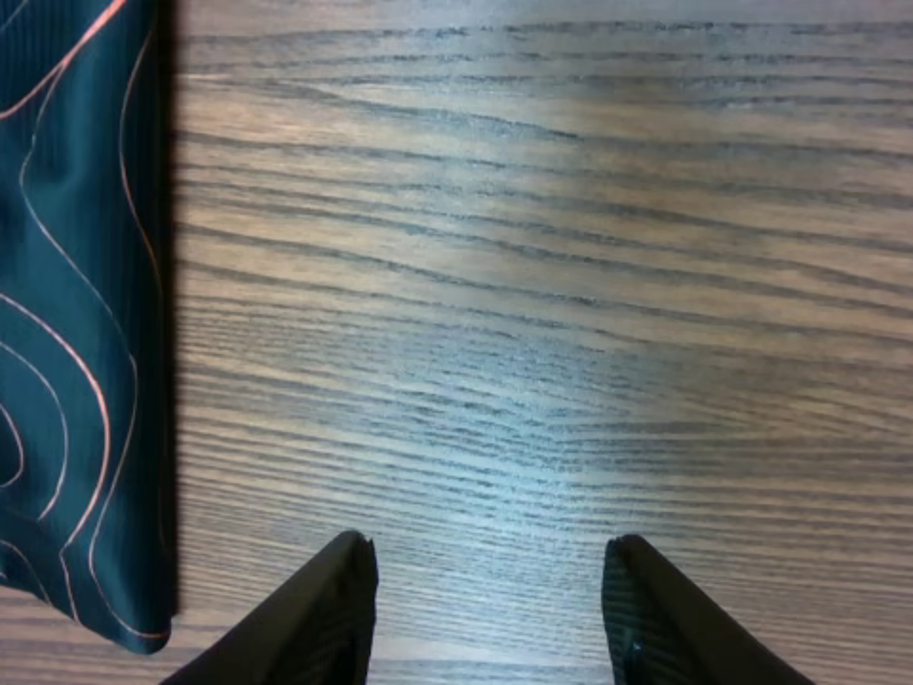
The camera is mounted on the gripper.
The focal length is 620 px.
<question>Would the hand remain short of the fabric at (25, 236) following a 20 cm forward move along its axis? (yes/no)</question>
<answer>No.</answer>
<question>The fabric at (25, 236): left or right of the hand?</question>
<answer>Left.</answer>
<question>Measure how far the fabric at (25, 236) sits above or below the gripper's centerline in the wrist view.</question>
<answer>Up: 3.3 cm.</answer>
